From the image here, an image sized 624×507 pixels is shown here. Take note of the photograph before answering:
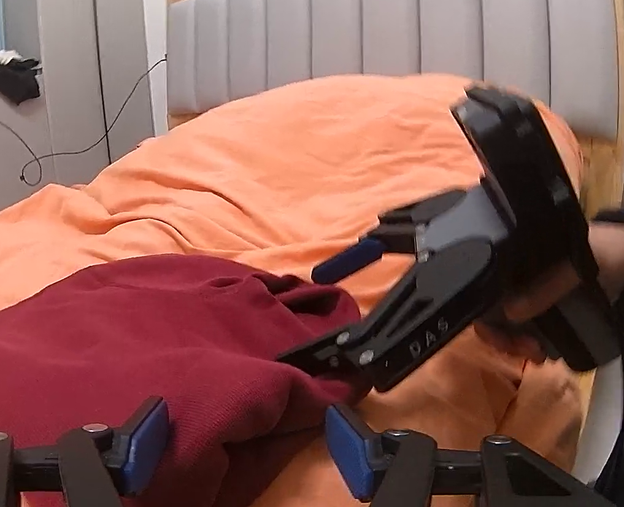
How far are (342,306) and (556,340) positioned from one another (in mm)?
146

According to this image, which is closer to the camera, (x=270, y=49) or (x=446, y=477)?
(x=446, y=477)

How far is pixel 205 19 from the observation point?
145.3 centimetres

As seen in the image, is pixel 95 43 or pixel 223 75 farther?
pixel 95 43

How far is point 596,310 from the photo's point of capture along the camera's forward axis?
0.779 feet

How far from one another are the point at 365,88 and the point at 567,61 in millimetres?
579

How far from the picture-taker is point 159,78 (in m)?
2.042

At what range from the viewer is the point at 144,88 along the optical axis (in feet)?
6.742

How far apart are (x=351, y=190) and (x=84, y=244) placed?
0.334 meters

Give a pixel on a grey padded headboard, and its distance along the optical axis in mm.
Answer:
[396,32], 1126 mm

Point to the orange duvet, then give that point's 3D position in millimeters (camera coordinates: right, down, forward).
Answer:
(242, 185), at (-87, -88, 584)

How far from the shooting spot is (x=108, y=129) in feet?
6.390

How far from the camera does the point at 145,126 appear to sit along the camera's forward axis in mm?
2111

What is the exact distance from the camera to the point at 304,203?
584mm

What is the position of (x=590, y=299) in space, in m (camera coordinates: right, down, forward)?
(0.163, 0.021, 0.232)

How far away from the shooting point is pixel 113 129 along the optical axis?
196.8 cm

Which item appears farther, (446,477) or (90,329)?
(90,329)

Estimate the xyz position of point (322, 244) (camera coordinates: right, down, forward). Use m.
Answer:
(0.011, -0.009, 0.467)

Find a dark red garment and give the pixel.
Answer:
[144, 345]

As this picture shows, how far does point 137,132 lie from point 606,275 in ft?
7.160
